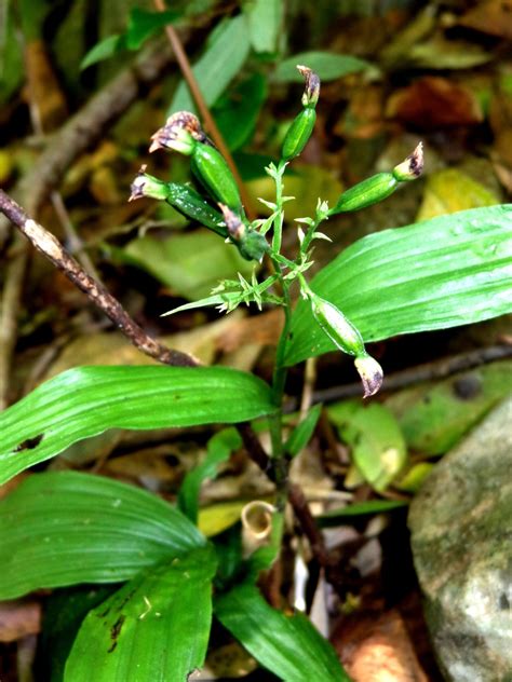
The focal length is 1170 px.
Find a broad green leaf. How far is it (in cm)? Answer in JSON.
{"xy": [189, 261], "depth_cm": 48.6}
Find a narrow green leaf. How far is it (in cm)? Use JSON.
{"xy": [216, 65], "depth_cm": 44.6}
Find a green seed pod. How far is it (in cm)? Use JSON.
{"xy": [366, 193], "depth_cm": 28.1}
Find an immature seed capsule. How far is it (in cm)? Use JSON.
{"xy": [178, 200], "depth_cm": 27.6}
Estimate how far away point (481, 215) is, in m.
0.296
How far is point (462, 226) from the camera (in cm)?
29.8
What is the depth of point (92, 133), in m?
0.542
